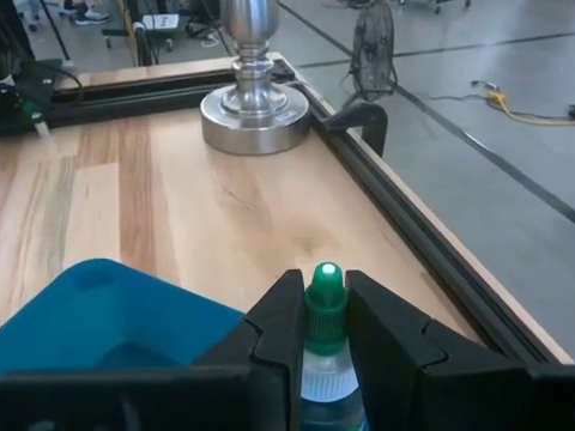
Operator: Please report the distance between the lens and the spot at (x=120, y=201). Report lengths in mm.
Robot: The depth is 367 millimeters.
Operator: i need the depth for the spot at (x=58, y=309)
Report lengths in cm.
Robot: About 20.6 centimeters from the camera.
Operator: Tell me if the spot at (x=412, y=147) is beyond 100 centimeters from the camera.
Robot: Yes
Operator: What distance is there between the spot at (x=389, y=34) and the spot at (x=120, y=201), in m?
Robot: Just about 2.303 meters.
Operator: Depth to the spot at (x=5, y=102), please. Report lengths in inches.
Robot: About 17.7 inches.
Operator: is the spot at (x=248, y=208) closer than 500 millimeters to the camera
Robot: Yes
